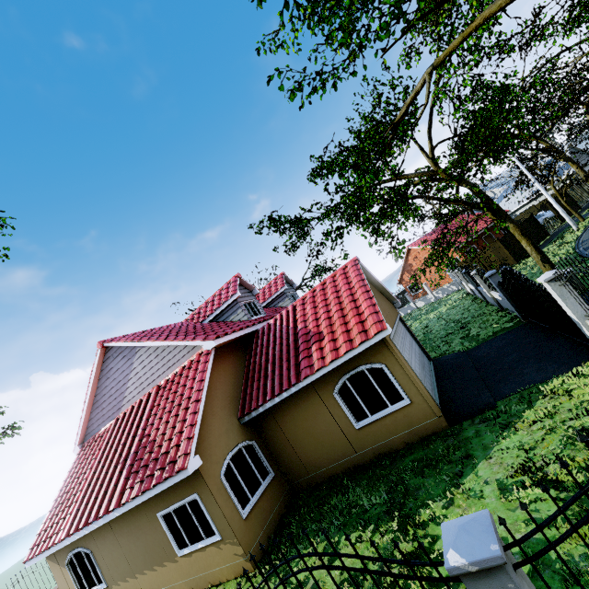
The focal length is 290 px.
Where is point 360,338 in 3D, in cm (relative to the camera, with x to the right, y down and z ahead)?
(196, 130, 877)

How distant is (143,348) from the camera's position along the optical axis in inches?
513

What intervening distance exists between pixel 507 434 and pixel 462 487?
171 centimetres

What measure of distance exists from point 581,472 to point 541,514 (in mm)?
1018

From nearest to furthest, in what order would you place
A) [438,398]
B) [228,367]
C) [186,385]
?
[438,398], [186,385], [228,367]

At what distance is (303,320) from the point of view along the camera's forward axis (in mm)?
11648

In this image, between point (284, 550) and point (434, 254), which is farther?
point (434, 254)

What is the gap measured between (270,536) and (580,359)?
1009cm

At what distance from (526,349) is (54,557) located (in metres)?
19.5

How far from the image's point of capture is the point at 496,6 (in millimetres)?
6242

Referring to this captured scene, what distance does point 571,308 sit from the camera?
7.14 m

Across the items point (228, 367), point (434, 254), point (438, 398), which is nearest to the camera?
point (438, 398)

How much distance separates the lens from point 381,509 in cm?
699

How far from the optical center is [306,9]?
8.39 metres

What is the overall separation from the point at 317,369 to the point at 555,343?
24.7 feet

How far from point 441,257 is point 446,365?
7.97 meters

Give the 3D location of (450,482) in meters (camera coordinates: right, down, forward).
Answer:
(3.45, 4.16, 6.51)

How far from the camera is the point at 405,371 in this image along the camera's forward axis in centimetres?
882

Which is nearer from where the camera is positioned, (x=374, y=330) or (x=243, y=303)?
(x=374, y=330)

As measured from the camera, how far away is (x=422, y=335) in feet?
68.8

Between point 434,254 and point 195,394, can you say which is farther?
point 434,254

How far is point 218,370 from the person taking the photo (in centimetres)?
1136

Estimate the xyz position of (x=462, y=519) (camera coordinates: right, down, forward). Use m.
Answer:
(1.42, 1.91, 2.50)
